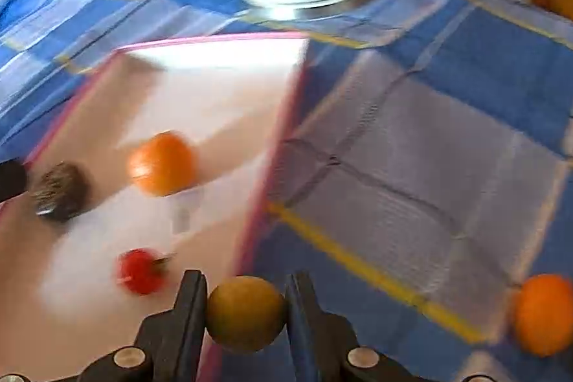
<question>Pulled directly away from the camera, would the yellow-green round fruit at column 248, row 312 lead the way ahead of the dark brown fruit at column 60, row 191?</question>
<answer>no</answer>
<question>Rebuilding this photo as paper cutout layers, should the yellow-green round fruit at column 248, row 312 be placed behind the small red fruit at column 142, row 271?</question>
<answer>no</answer>
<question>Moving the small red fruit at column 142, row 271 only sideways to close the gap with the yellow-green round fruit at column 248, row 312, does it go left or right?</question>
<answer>right</answer>
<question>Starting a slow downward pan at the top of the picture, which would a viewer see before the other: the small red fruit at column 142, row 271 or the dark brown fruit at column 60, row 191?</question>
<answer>the dark brown fruit</answer>
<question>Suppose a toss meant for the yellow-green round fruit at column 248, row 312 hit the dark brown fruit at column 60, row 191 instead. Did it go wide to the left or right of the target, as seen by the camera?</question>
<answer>left</answer>
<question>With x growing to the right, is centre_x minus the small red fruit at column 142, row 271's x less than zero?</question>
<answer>no</answer>
